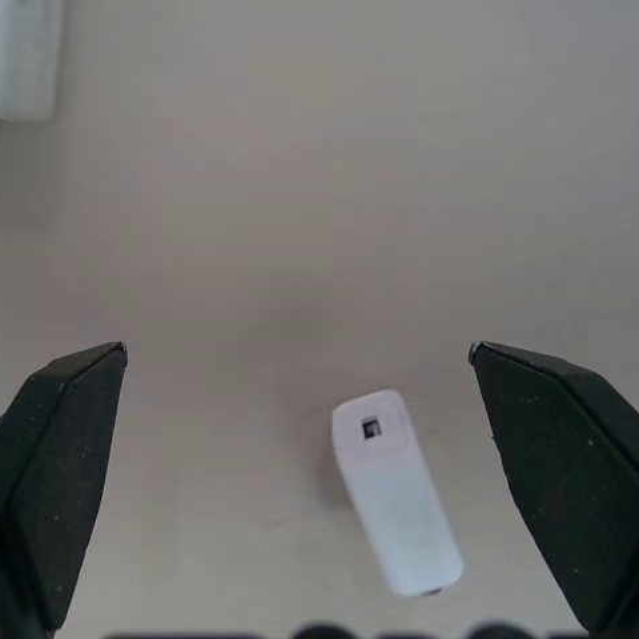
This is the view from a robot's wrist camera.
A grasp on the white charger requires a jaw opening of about 23 mm.
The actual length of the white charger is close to 61 mm.
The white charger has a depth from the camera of 150 mm.
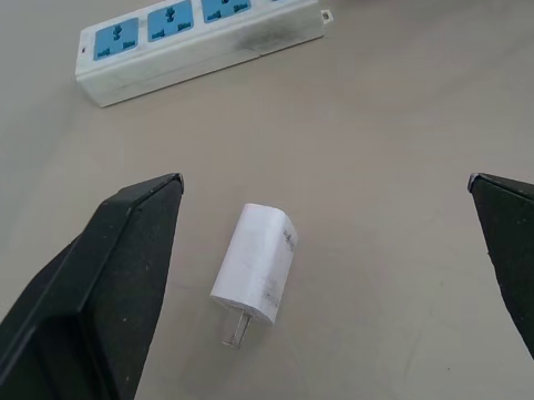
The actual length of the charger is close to 71 mm.
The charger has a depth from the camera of 188 mm.
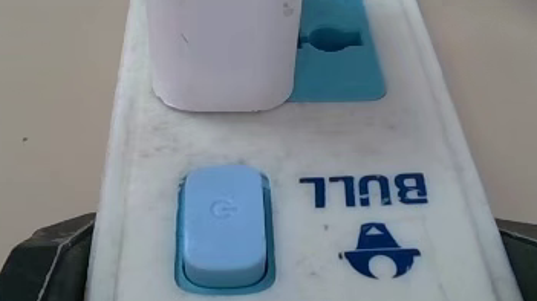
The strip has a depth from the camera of 74 mm.
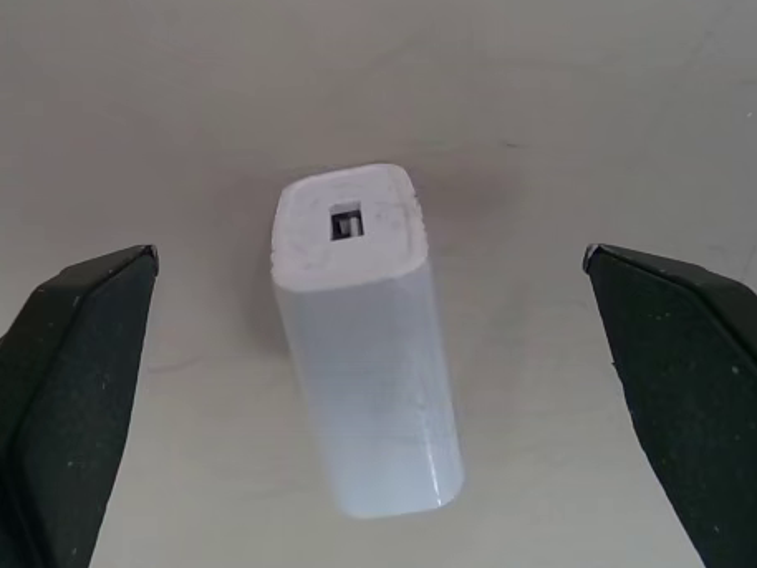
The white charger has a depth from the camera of 95 mm.
